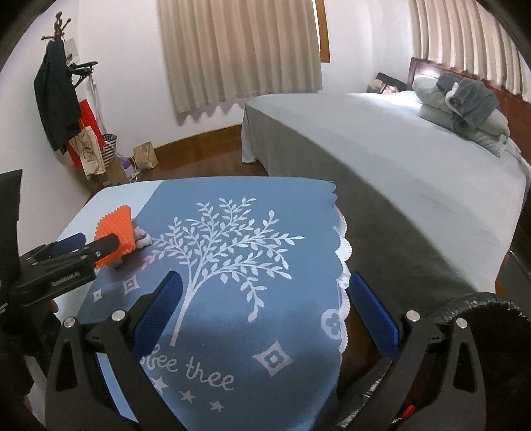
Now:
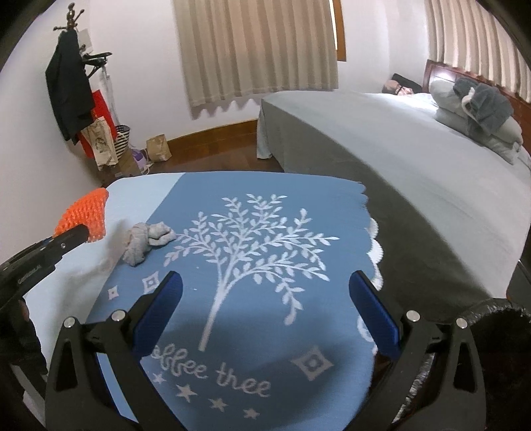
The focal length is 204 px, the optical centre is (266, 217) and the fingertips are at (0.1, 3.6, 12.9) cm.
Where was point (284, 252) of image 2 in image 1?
[250, 252]
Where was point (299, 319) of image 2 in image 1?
[261, 316]
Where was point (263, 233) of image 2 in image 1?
[231, 235]
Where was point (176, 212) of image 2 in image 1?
[154, 218]
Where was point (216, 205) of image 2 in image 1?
[191, 210]
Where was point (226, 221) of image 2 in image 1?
[198, 225]
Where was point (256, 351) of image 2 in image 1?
[221, 347]
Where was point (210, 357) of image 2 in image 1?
[180, 351]
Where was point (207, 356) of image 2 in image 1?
[177, 351]
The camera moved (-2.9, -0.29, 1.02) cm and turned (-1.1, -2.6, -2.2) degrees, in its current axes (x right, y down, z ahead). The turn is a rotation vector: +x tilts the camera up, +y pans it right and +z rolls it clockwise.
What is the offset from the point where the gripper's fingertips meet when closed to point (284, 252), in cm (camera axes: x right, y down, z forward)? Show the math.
Same point in image 1: (250, 252)
Lens distortion: small
With the camera's turn undone = (250, 252) rotated by (1.1, 2.6, 2.2) degrees = (258, 247)
Parallax in x = 258 - 284 = -26 px
Pixels from centre = 258 - 266 = -8 px
Depth = (focal length · move right - pixels from centre · move ahead) / parallax = (204 · (-2.9) - (-8) · 1.02) / (-26) = (-591.6 - (-8.16)) / (-26) = -583.44 / (-26) = 22.4 cm
Right of the camera = (x - centre x) · depth / focal length = (284 - 266) · 22.4 / 204 = 2.0 cm
Down from the camera = (y - centre y) · depth / focal length = (252 - 217) · 22.4 / 204 = 3.8 cm
From the fingertips = (right, down, depth) - fingertips = (2.0, 3.8, 22.4) - (0.1, 3.6, 12.9) = (1.9, 0.2, 9.5) cm
Between the fingers? no
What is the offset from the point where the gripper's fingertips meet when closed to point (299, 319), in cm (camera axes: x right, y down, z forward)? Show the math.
Same point in image 1: (261, 316)
Lens distortion: too large to triangulate
Estimated depth ≈ 16.1 cm
Right of the camera ≈ 2.8 cm
Down from the camera ≈ 9.0 cm
From the fingertips = (right, down, depth) - fingertips = (2.8, 9.0, 16.1) - (0.1, 3.6, 12.9) = (2.7, 5.4, 3.2) cm
Between the fingers? no
